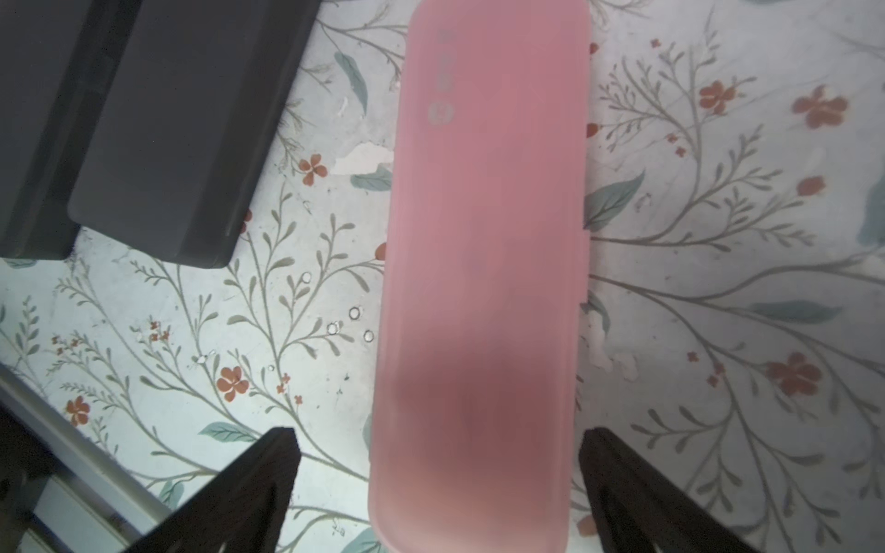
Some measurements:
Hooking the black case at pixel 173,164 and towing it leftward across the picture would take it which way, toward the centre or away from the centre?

Away from the centre

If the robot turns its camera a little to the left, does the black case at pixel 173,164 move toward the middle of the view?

Yes

